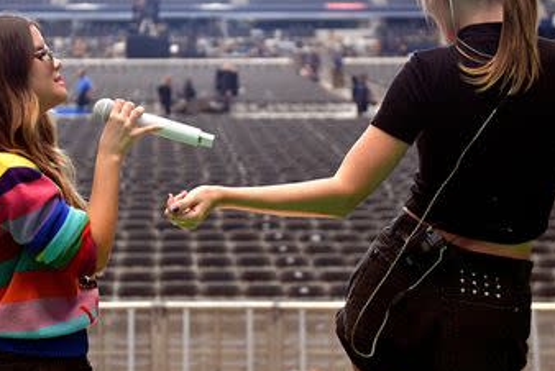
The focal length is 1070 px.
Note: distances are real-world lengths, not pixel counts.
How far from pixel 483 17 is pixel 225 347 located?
15.0ft

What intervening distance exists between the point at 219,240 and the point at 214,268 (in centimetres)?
148

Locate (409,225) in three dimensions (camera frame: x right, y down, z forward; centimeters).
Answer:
(27, 8, 219)

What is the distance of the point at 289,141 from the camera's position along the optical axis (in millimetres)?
19618

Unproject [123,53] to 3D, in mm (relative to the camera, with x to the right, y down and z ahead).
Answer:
(-5872, -5056, 40649)

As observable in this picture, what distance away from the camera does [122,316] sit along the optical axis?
6.40 meters

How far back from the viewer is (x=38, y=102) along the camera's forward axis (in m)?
2.26

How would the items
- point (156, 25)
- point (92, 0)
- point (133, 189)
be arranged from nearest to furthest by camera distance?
point (133, 189), point (156, 25), point (92, 0)

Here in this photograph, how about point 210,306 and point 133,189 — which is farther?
point 133,189

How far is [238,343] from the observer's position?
6.50m

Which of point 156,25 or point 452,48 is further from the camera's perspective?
point 156,25

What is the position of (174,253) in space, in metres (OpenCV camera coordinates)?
(-0.87, 0.58, 9.06)

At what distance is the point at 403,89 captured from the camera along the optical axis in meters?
2.09

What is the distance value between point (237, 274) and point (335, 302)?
214 cm

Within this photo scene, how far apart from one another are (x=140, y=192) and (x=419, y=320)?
11114 mm

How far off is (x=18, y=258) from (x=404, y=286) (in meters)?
0.79

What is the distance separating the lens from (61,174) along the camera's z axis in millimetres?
2286

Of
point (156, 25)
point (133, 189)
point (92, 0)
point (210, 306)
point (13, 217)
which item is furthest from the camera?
point (92, 0)

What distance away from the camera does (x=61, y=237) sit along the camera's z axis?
2.05 meters

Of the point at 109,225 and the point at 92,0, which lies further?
the point at 92,0

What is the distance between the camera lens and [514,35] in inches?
82.0

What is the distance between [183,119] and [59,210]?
25455 millimetres

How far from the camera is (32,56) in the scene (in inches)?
88.0
